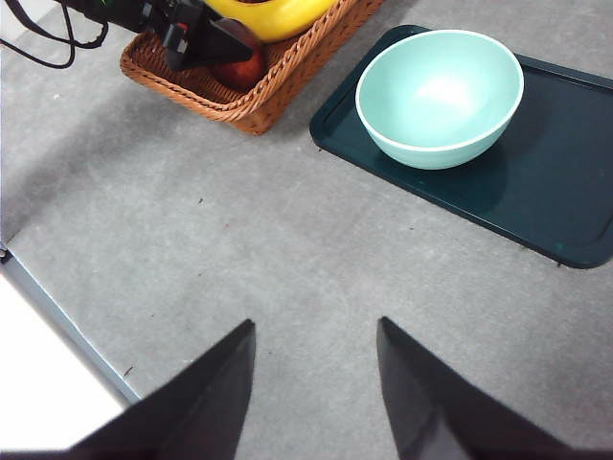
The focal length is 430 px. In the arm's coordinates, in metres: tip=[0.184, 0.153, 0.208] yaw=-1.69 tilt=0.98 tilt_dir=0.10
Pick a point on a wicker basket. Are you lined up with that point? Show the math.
Wicker basket: pixel (294, 57)
Going straight down, the gripper lands at: (401, 430)
Gap right in the picture ~ -0.054 m
Gap up in the picture ~ 0.288 m
Picture right, in the arm's axes = (cos(yaw), sin(yaw)) = (cos(-1.69), sin(-1.69)) = (-0.119, -0.993)
Picture up, in the arm's axes = (-sin(yaw), cos(yaw)) = (0.993, -0.119)
Move = gap right * picture right + gap up * picture up = -0.054 * (-0.119, -0.993) + 0.288 * (0.993, -0.119) = (0.292, 0.019) m
New position = tip + move = (0.184, 0.153) + (0.292, 0.019) = (0.476, 0.172) m
Distance to move = sqrt(0.292**2 + 0.019**2) = 0.293 m
Lined up (within 0.02 m)? 0.293 >= 0.02, so no
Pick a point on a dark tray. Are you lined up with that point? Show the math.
Dark tray: pixel (539, 189)
Going straight down, the gripper lands at: (401, 430)
Gap right in the picture ~ 0.120 m
Gap up in the picture ~ 0.160 m
Picture right, in the arm's axes = (cos(yaw), sin(yaw)) = (cos(-1.69), sin(-1.69)) = (-0.119, -0.993)
Picture up, in the arm's axes = (-sin(yaw), cos(yaw)) = (0.993, -0.119)
Move = gap right * picture right + gap up * picture up = 0.120 * (-0.119, -0.993) + 0.160 * (0.993, -0.119) = (0.145, -0.138) m
New position = tip + move = (0.184, 0.153) + (0.145, -0.138) = (0.329, 0.015) m
Distance to move = sqrt(0.145**2 + (-0.138)**2) = 0.200 m
Lined up (within 0.02 m)? 0.200 >= 0.02, so no
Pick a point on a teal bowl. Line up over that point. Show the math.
Teal bowl: pixel (437, 98)
Going straight down, the gripper lands at: (401, 430)
Gap right in the picture ~ 0.060 m
Gap up in the picture ~ 0.257 m
Picture right, in the arm's axes = (cos(yaw), sin(yaw)) = (cos(-1.69), sin(-1.69)) = (-0.119, -0.993)
Picture up, in the arm's axes = (-sin(yaw), cos(yaw)) = (0.993, -0.119)
Move = gap right * picture right + gap up * picture up = 0.060 * (-0.119, -0.993) + 0.257 * (0.993, -0.119) = (0.248, -0.090) m
New position = tip + move = (0.184, 0.153) + (0.248, -0.090) = (0.432, 0.063) m
Distance to move = sqrt(0.248**2 + (-0.090)**2) = 0.264 m
Lined up to begin with (within 0.02 m)? 0.264 >= 0.02, so no
